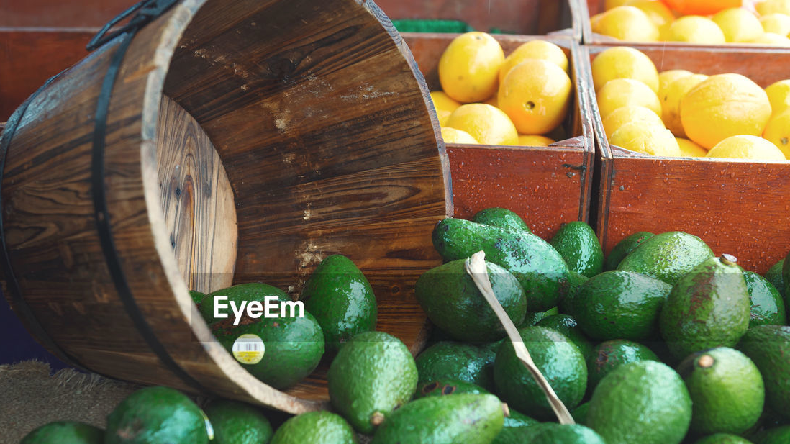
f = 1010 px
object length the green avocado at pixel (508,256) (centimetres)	13.3
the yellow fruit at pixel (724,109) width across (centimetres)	7.5
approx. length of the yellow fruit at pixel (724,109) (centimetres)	10.5
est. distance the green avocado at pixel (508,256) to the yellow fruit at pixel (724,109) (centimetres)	44.6
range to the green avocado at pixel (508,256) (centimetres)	92.7
